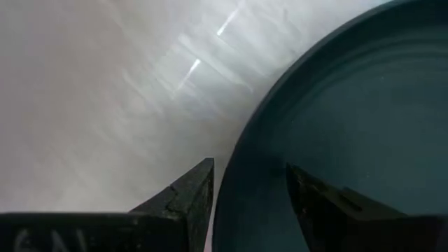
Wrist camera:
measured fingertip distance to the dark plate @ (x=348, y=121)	2.2 in
